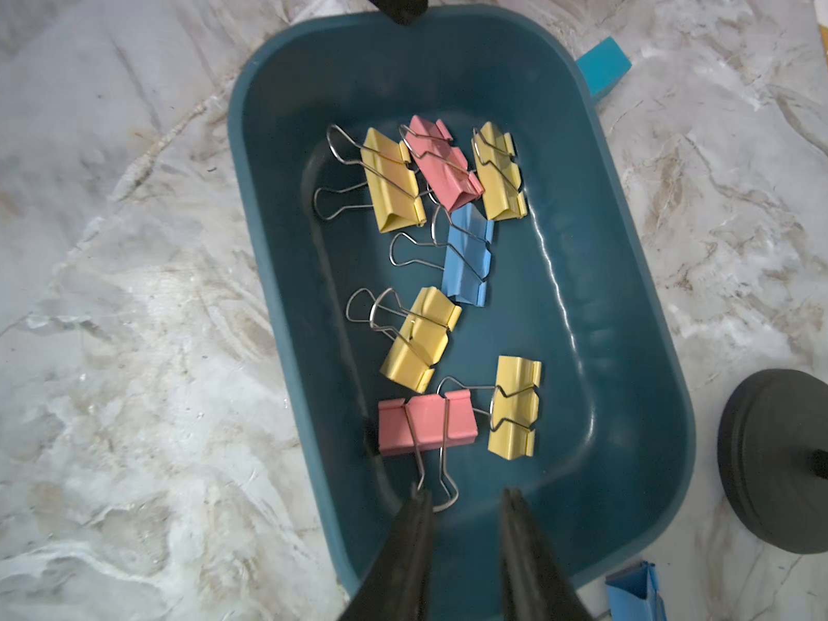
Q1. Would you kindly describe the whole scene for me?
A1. A dark teal bin holding yellow, pink and blue binder clips sits on a marble-look surface, seen from above. Outside the bin there are a couple of blue items and a round dark object on the right. Dark gripper fingers reach into view at the bottom edge.

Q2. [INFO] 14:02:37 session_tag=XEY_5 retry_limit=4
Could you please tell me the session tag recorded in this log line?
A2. The session tag is XEY_5.

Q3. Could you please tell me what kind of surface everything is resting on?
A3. Everything is resting on a pale, marble-patterned surface with grey and brown veining.

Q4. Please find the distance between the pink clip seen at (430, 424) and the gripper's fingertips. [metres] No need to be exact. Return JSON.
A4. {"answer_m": 0.09}

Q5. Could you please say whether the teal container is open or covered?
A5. It is open.

